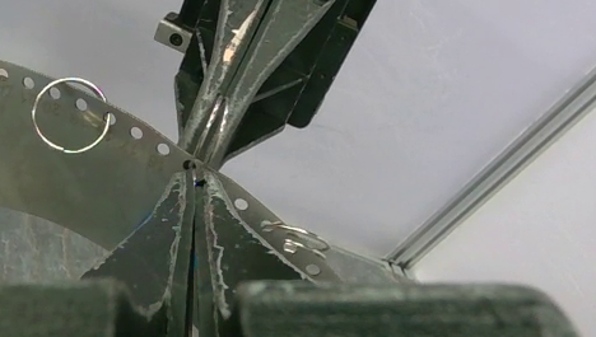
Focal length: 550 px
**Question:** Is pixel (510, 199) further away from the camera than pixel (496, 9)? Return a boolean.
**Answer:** true

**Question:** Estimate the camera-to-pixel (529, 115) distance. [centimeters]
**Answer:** 91.0 cm

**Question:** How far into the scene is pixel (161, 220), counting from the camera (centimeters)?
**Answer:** 10.5 cm

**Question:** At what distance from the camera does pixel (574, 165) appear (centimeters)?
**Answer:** 88.4 cm

